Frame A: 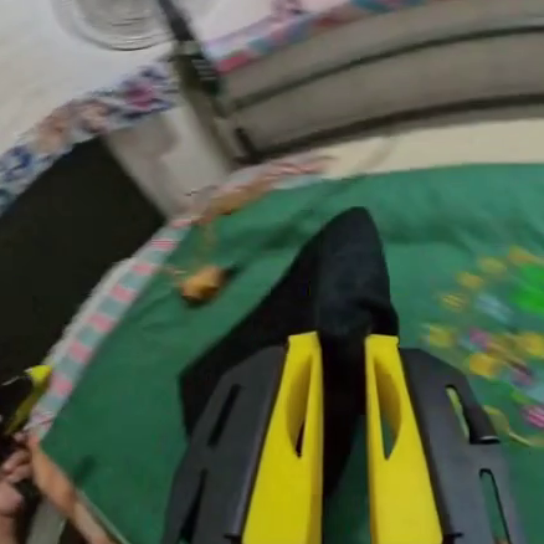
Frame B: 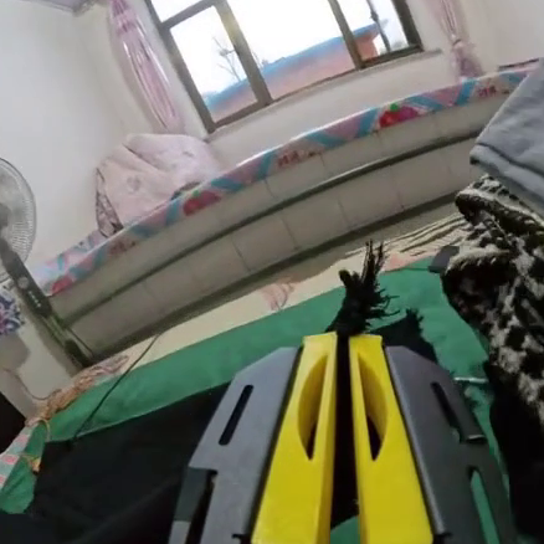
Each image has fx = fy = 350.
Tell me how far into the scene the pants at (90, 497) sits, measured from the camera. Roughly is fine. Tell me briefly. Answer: 556 mm, roughly.
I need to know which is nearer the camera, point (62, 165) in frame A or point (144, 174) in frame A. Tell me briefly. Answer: It's point (62, 165) in frame A.
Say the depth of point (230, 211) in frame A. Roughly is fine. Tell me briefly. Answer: Approximately 895 mm.
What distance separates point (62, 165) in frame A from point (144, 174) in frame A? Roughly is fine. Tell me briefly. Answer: About 312 mm.
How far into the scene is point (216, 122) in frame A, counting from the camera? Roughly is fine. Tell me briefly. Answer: Maybe 1484 mm.
